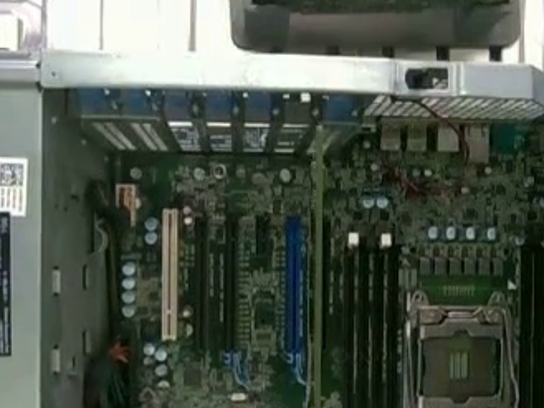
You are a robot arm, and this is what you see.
est. distance the processor socket at x=458, y=364 to the spot at pixel x=310, y=402:
106 mm
est. distance the motherboard at x=242, y=293 to the spot at pixel x=57, y=166:
165 mm
est. distance the spot at pixel x=55, y=268 to the spot at pixel x=473, y=271:
277 mm
est. distance the spot at pixel x=209, y=218 to the spot at pixel x=262, y=241:
39 mm
